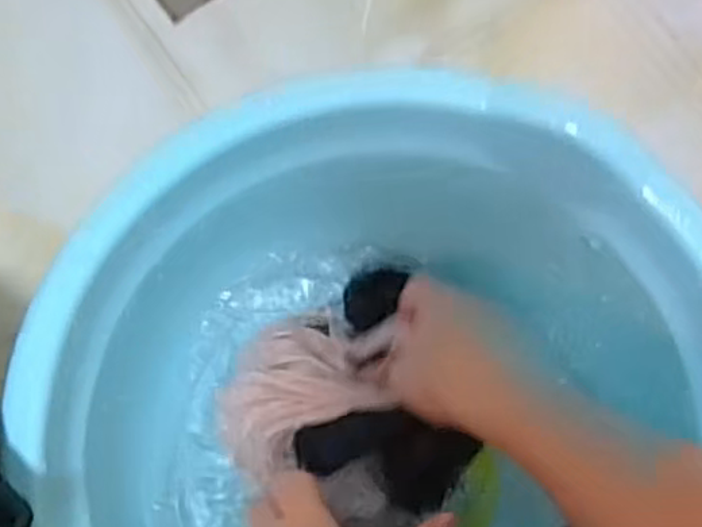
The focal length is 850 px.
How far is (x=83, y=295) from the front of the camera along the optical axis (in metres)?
0.428

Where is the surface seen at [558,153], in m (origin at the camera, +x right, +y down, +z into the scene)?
(0.105, -0.053, 0.459)

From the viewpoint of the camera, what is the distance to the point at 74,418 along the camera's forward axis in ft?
1.429

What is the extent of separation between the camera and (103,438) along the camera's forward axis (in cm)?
46.2

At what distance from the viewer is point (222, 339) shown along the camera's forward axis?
1.817 feet

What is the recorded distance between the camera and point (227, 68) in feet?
2.041

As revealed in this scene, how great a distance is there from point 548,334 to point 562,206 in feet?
0.342

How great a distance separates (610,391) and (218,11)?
1.227 feet

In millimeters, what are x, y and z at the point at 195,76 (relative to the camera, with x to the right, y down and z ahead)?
(-110, -126, 617)

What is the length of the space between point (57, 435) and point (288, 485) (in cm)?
12.9

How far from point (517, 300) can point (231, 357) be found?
19.0 cm

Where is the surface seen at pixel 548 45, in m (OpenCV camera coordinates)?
(0.137, -0.148, 0.640)

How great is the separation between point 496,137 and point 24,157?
342 mm

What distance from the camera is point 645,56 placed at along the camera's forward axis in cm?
64.0

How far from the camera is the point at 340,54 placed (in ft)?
2.071

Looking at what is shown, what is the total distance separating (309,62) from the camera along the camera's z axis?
629 millimetres

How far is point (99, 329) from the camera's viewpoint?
1.464 ft
